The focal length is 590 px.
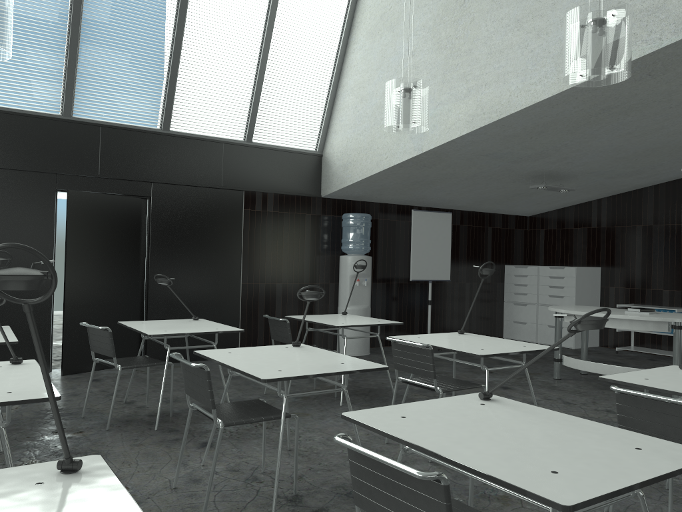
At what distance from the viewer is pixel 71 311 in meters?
5.77

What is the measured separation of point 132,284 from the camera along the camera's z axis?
6310mm

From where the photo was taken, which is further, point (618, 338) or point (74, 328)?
point (618, 338)

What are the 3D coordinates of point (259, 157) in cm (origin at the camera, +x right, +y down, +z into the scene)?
(-98, -118, 710)

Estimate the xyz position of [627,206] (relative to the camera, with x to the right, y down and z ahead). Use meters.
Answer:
(4.05, -0.70, 8.36)

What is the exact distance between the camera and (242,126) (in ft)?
22.8

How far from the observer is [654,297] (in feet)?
26.3

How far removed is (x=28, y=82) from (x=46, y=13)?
672 millimetres

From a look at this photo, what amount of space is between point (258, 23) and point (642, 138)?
4.27 m

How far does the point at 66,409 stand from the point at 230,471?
75.2 inches

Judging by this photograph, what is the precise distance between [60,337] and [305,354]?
6364 mm

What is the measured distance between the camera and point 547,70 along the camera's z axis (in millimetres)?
4770

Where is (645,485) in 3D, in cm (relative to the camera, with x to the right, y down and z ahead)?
(75, 57, 146)

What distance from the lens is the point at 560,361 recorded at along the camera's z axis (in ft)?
19.9

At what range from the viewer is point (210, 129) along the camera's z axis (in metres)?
6.78

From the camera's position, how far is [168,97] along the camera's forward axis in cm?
638

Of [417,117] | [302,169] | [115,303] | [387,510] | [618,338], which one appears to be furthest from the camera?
[618,338]

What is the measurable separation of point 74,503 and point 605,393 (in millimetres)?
5278

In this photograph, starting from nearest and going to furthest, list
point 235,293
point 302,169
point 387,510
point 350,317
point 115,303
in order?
point 387,510 < point 350,317 < point 115,303 < point 235,293 < point 302,169

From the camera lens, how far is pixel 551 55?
475 cm

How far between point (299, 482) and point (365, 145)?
14.6ft

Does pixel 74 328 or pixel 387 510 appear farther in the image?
pixel 74 328
